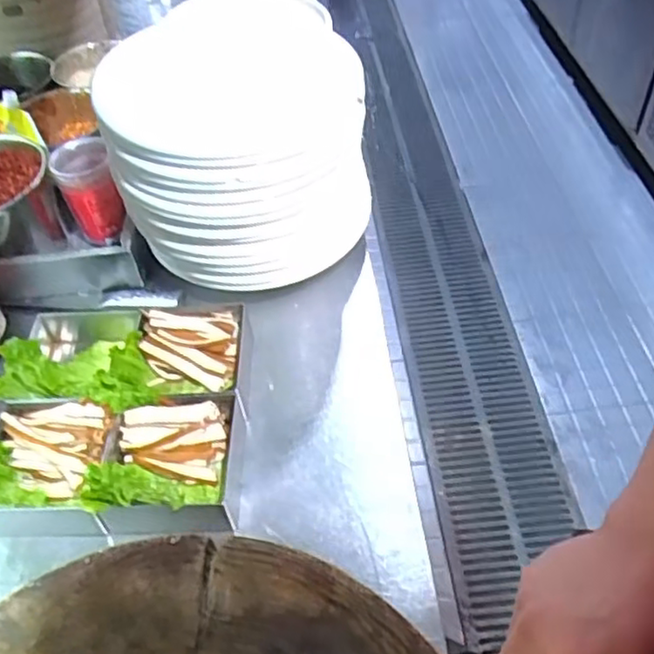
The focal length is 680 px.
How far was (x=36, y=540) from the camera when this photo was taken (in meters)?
0.672

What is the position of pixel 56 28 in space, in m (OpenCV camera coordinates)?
(-0.465, -0.513, 1.146)

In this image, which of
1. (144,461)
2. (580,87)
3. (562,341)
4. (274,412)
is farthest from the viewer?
(580,87)

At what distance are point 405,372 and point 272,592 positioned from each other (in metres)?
1.262

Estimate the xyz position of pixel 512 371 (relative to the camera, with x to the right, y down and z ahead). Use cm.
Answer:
(47.8, 11.5, 176.9)

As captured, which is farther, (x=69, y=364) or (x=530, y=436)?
(x=530, y=436)

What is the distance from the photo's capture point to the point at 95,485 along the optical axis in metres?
0.609

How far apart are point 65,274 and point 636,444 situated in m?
1.340

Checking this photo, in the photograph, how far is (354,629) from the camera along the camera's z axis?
0.504m

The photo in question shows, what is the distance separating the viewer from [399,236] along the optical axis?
209.3 cm

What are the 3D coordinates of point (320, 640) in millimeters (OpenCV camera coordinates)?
(-5, 226, 502)

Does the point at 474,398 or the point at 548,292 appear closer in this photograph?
the point at 474,398

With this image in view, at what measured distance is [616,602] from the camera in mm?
387

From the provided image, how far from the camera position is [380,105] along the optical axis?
258.2 cm

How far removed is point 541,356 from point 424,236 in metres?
0.534

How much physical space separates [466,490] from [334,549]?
0.976 meters

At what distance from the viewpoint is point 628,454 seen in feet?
5.214

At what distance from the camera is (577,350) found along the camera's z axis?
1.798 metres

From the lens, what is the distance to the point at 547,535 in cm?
148.4

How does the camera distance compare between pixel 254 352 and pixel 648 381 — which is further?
pixel 648 381

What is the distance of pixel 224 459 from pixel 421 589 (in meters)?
0.225

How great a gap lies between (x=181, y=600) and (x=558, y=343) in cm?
148.3

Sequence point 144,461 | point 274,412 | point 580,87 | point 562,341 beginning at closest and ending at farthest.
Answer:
point 144,461
point 274,412
point 562,341
point 580,87
